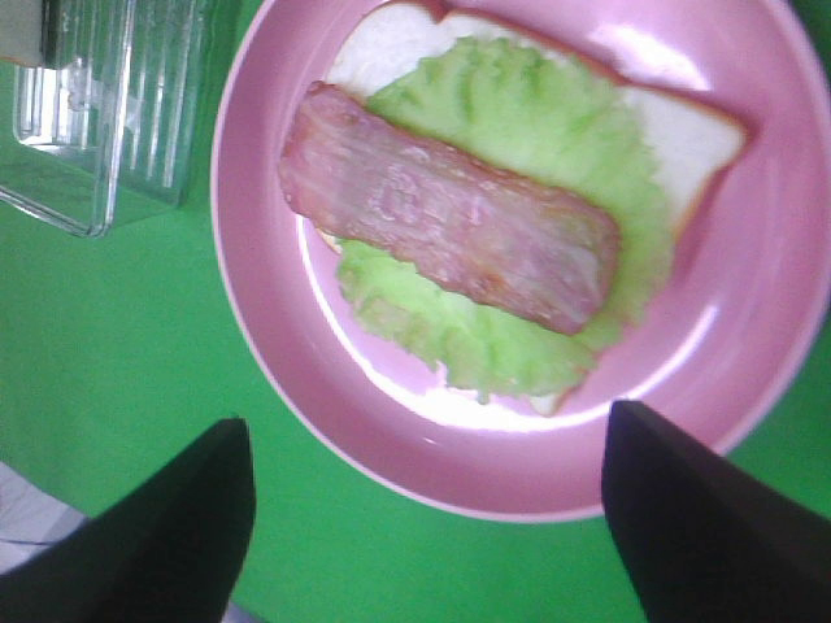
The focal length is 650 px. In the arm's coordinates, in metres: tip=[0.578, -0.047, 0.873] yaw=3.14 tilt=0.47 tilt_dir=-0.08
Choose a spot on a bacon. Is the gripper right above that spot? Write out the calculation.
Bacon: pixel (448, 221)
Spot straight below the gripper: (549, 298)
Error right in the image ~ -0.036 m
Error up in the image ~ 0.020 m
Image right, in the arm's axes = (cos(yaw), sin(yaw)) = (cos(3.14), sin(3.14)) = (-1.000, 0.002)
Image up, in the arm's axes = (-sin(yaw), cos(yaw)) = (-0.002, -1.000)
Move = error right * image right + error up * image up = -0.036 * (-1.000, 0.002) + 0.020 * (-0.002, -1.000) = (0.036, -0.020) m
Target = tip + move = (0.578, -0.047) + (0.036, -0.020) = (0.614, -0.067) m
Length of the move = sqrt(0.036**2 + (-0.020)**2) = 0.041 m
Lined up (within 0.02 m)? 0.041 >= 0.02, so no
